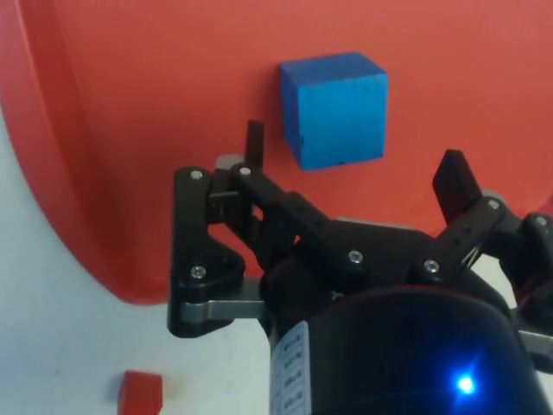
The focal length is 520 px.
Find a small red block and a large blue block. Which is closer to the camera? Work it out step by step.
Small red block: at (139, 392), depth ≈ 40.8 cm
Large blue block: at (333, 108), depth ≈ 27.7 cm
Comparison: 27.7 < 40.8
Closer to the camera: large blue block
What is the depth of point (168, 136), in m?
0.319
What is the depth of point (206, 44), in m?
0.295
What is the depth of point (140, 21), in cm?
28.1
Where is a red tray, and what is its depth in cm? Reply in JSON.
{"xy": [155, 78], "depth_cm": 29.9}
